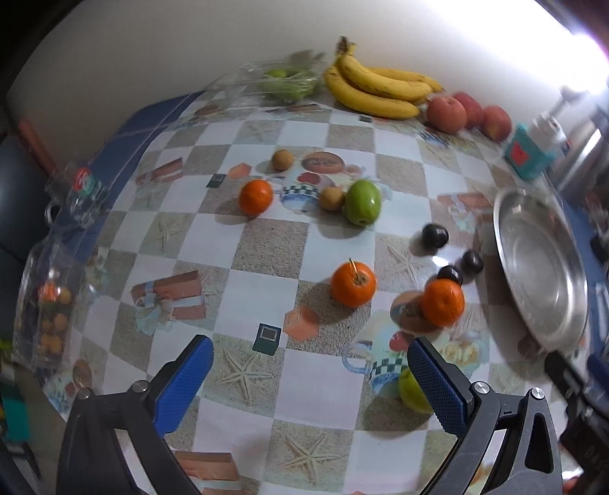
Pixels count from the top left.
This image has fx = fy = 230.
To grab the small tan fruit at (333, 196) from the side while staying clear of the orange at (442, 301), approach from its right or left side, camera's view?
A) left
B) right

A

Suppose someone mistakenly exchanged the positions of the small tan fruit at (333, 196) and the dark fruit at (449, 272). Would the dark fruit at (449, 272) end up on the left or right of the small tan fruit at (333, 196) from this camera's view?
A) left
B) right

A

As a diptych made by cutting this image in two, which panel omits the dark fruit at (449, 272), left or right?
A) right
B) left

B

If this picture were rotated 90 degrees counterclockwise, which of the small tan fruit at (333, 196) or the orange at (442, 301) would be further left?
A) the small tan fruit
B) the orange

A

